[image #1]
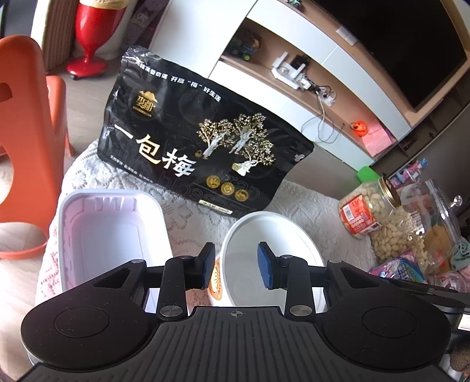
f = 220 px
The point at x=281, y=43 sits 53 inches from the camera.
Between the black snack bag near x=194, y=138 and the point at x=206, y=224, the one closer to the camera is the black snack bag near x=194, y=138.
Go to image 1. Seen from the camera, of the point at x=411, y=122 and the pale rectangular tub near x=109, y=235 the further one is the point at x=411, y=122.
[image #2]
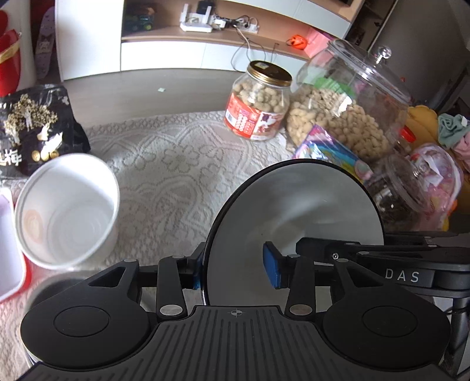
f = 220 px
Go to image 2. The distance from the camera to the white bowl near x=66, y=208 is 10 inches.
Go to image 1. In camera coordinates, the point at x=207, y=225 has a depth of 12 inches.
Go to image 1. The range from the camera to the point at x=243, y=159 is 10 inches.
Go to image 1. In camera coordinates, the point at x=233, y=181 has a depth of 11 inches.
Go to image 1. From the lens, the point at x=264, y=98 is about 57 inches away.
